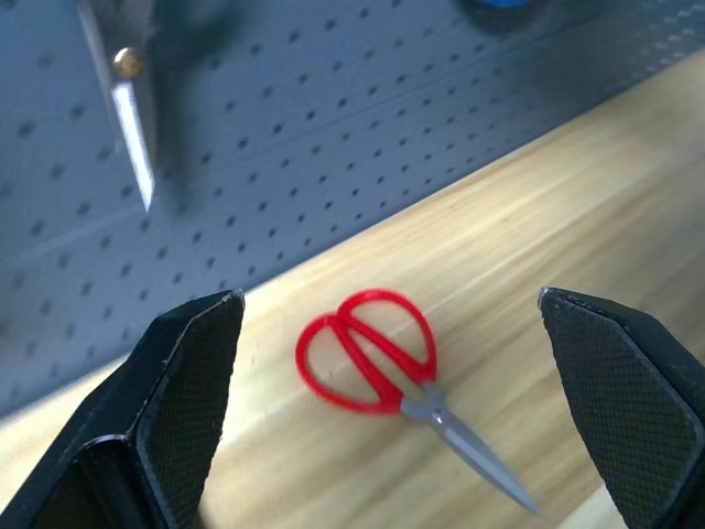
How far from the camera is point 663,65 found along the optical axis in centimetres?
49.2

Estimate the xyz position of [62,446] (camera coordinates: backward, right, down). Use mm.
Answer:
(-57, -39, 24)

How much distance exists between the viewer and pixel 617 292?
28.5 centimetres

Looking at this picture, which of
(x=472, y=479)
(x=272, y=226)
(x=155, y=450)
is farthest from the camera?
(x=272, y=226)

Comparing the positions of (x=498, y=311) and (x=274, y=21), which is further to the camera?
(x=498, y=311)

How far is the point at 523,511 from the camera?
8.13 inches

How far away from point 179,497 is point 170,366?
0.020 metres

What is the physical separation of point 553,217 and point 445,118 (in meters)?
0.120

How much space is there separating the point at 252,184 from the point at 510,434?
8.77 inches

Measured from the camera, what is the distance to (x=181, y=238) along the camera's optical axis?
0.294m

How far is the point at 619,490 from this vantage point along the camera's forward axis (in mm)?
73

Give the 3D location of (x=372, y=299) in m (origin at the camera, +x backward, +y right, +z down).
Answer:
(-0.311, 0.015, 0.023)

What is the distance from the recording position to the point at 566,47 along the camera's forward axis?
0.390m

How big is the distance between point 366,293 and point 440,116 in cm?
16.3

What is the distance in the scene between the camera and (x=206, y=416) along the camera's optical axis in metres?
0.078

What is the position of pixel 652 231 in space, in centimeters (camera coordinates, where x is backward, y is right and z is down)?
(-31.9, 22.4, -2.6)

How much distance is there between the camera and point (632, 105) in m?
0.449

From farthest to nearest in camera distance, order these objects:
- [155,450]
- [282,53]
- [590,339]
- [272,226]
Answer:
[272,226] → [282,53] → [590,339] → [155,450]

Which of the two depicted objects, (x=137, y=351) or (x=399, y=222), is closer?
(x=137, y=351)

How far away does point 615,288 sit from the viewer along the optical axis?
0.943 feet

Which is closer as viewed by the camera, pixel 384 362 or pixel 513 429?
pixel 513 429

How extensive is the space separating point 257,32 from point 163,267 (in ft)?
0.536

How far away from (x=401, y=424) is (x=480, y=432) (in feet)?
0.143
